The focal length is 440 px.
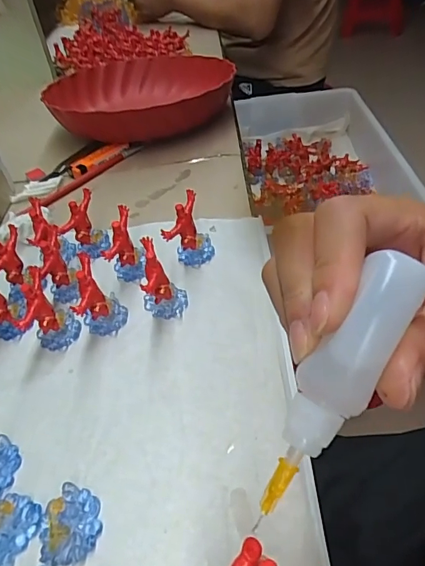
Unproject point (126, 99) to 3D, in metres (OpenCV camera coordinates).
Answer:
(-0.128, -0.274, 0.662)

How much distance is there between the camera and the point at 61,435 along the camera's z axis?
0.269 m

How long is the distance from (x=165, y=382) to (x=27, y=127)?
758 mm

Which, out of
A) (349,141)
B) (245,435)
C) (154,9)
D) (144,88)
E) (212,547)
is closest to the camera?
(212,547)

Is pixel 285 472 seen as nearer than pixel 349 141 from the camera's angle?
Yes

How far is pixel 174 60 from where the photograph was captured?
0.651 m

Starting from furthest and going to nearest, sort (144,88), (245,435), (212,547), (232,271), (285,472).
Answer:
(144,88) > (232,271) > (245,435) > (212,547) > (285,472)

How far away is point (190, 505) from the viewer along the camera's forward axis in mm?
229

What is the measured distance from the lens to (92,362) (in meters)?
0.306

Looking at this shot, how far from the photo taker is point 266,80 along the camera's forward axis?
1.009m

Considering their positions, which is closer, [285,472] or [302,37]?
[285,472]

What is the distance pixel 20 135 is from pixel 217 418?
806 millimetres

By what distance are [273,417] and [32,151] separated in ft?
2.694

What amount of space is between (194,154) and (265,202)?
0.312 metres

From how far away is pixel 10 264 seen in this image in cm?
34.9

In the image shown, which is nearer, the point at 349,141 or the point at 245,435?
the point at 245,435

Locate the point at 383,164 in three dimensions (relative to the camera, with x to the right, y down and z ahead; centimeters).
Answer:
(38.1, -26.4, 99.2)

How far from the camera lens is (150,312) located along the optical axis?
334 millimetres

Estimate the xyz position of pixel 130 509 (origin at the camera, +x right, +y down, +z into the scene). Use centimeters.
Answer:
(-4.3, 11.8, 23.2)

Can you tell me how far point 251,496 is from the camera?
0.751ft

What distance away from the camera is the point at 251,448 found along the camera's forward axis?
247mm

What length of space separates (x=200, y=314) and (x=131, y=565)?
0.530 ft

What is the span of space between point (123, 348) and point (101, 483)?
0.308ft
